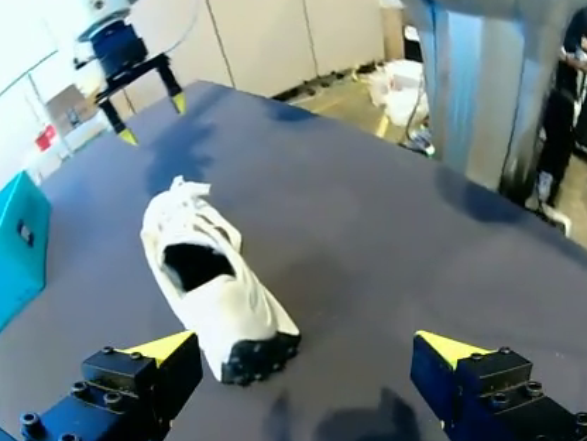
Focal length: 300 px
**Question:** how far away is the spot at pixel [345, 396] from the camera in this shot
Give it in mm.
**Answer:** 224 millimetres.

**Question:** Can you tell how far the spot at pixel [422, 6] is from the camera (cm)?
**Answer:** 51.2 centimetres.

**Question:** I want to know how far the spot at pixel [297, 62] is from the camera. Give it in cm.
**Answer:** 237.6 centimetres.

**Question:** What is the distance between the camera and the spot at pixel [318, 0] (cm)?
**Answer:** 205.6 centimetres.

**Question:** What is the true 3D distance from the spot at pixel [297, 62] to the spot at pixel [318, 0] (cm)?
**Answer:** 61.8 centimetres.

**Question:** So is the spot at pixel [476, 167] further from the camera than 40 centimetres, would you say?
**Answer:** Yes.

